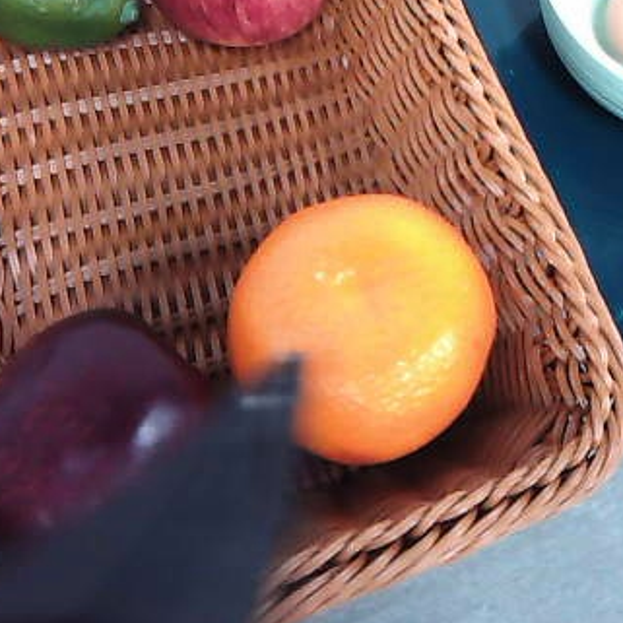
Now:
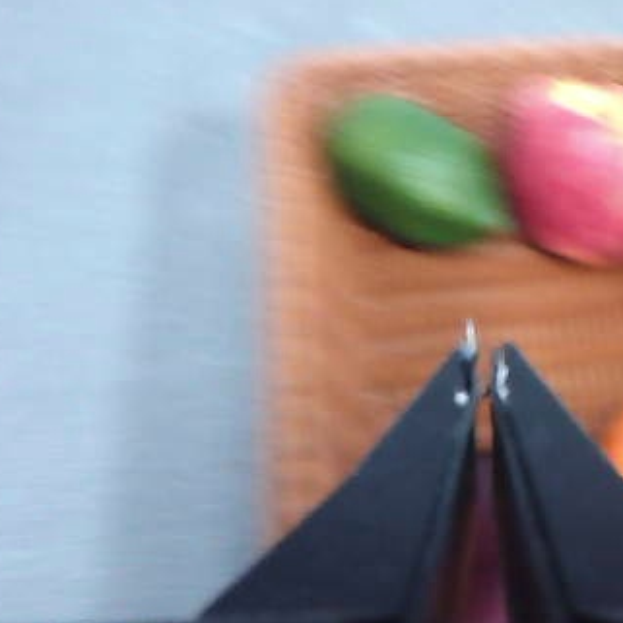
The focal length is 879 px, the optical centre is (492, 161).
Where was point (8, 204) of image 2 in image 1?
out of view
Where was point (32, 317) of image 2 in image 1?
out of view
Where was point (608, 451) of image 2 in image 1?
[235, 280]
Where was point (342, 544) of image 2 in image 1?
on the gripper
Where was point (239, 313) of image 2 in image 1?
out of view
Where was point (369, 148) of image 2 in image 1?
out of view
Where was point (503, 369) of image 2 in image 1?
on the gripper
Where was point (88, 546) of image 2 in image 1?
out of view
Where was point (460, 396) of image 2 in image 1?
on the gripper
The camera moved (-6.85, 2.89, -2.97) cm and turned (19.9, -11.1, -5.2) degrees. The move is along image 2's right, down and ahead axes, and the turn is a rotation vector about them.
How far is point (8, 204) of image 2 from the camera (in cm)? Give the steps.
Match in image 1: out of view, so can't triangulate
Depth: about 41.2 cm
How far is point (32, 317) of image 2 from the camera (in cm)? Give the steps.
Match in image 1: out of view, so can't triangulate
Depth: about 36.4 cm
